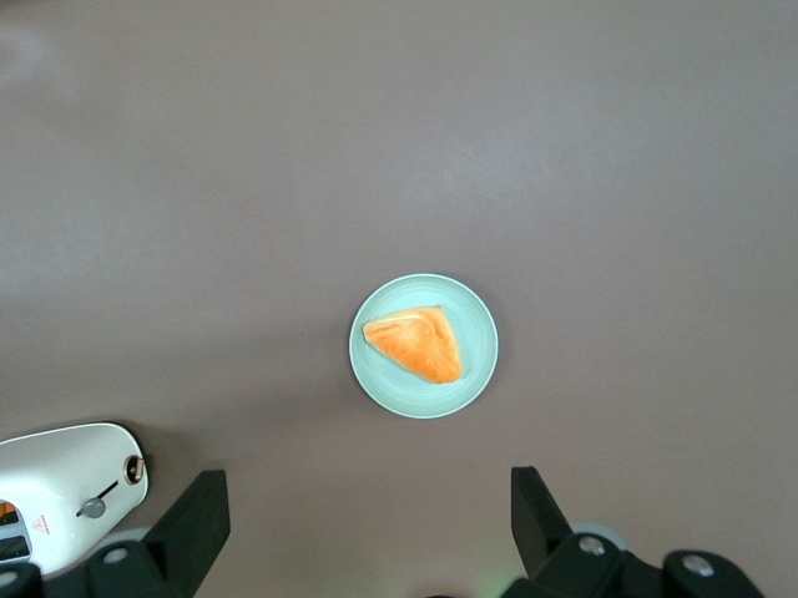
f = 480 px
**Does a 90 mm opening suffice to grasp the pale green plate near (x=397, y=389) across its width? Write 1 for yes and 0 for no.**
0

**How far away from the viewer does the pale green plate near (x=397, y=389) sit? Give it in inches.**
About 26.5 in.

